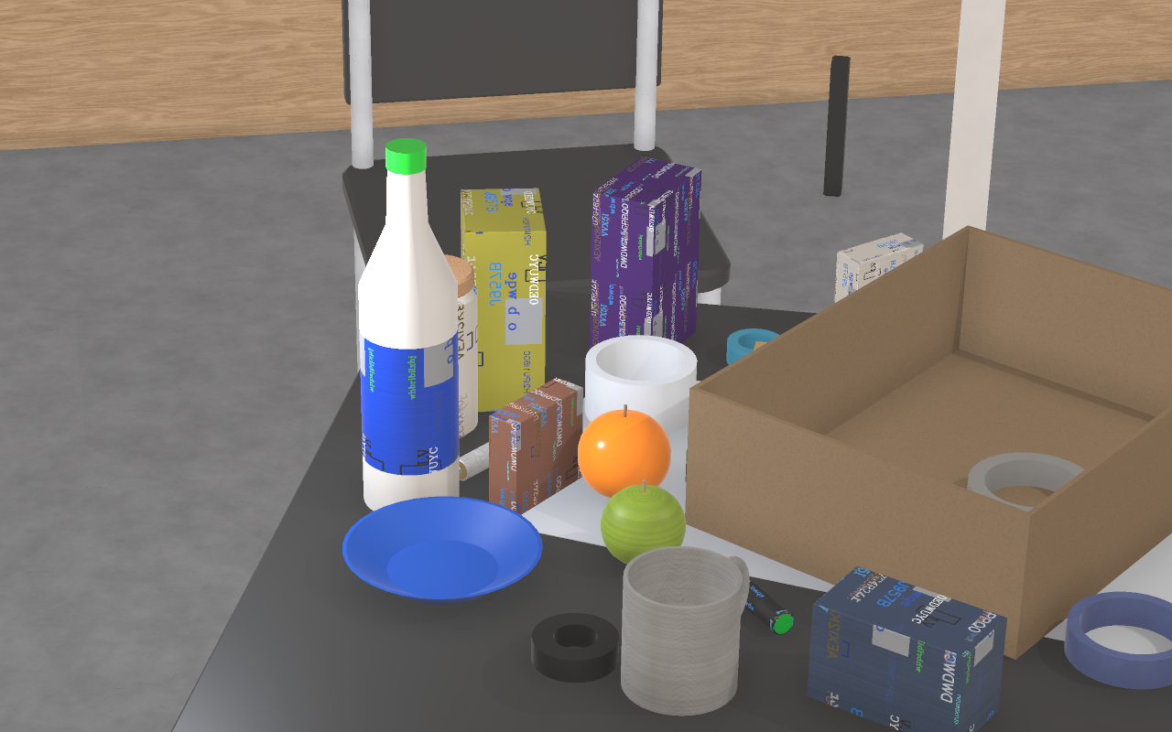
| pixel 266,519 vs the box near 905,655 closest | box near 905,655 |
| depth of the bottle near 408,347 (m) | 2.10 |
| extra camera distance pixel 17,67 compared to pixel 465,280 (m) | 2.56 |
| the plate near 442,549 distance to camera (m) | 2.12 |
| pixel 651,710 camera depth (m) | 1.93 |
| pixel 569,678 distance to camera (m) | 1.96 |
